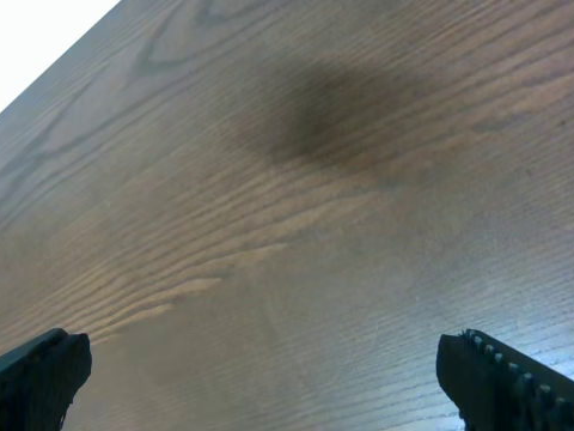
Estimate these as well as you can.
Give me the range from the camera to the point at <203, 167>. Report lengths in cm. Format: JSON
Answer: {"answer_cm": 37.4}
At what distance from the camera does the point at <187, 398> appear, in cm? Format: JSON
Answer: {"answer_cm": 35.4}
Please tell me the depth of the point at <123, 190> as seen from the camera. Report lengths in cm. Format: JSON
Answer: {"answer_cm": 40.8}
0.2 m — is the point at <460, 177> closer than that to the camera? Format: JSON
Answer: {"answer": false}
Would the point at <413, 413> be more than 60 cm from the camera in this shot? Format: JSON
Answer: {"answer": false}
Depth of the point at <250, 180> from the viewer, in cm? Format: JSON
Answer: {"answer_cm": 35.4}
